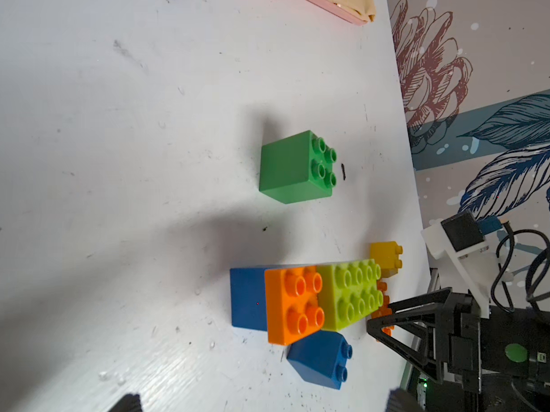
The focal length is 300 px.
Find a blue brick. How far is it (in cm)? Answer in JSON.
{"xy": [320, 353], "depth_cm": 20.9}
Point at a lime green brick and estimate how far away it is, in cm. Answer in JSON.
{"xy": [350, 297], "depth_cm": 16.7}
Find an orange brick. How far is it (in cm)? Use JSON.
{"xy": [294, 286], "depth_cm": 13.4}
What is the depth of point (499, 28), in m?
0.505
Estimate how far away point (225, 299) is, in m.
0.172
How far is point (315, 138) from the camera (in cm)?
18.9
